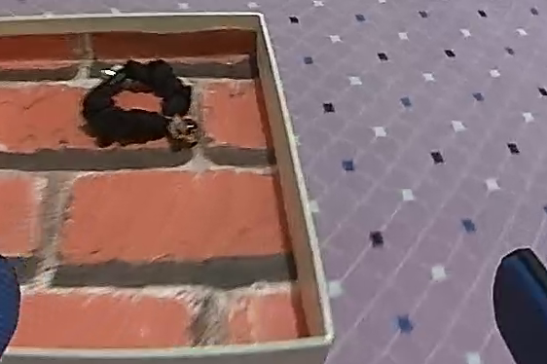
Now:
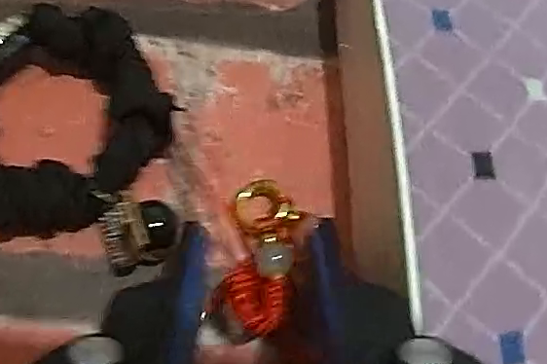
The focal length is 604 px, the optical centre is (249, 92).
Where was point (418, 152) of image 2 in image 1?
[296, 106]
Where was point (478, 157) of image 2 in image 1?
[326, 105]
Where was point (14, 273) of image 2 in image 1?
[130, 156]
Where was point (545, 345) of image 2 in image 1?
[365, 165]
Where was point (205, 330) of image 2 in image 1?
[214, 165]
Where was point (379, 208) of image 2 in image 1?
[274, 107]
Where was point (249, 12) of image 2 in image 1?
[217, 65]
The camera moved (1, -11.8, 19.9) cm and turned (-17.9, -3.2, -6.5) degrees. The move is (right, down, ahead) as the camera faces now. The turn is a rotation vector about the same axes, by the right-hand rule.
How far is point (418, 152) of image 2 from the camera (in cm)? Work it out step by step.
In image 1: (296, 106)
Lens distortion: small
Without the rotation = (296, 106) rotated by (17.9, 3.2, 6.5) degrees = (342, -80)
Disparity in y = -80 - 152 = -232 px
Pixels from centre = -80 - 92 = -172 px
Depth = (focal length * move down - pixels from centre * move ahead) / disparity = (604 * (-11.8) - (-172) * 19.9) / (-232) = (-7127.2 - (-3422.8)) / (-232) = -3704.4 / (-232) = 16.0 cm
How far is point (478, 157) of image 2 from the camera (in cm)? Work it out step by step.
In image 1: (326, 105)
Lens distortion: too large to triangulate
Depth ~ 15.8 cm
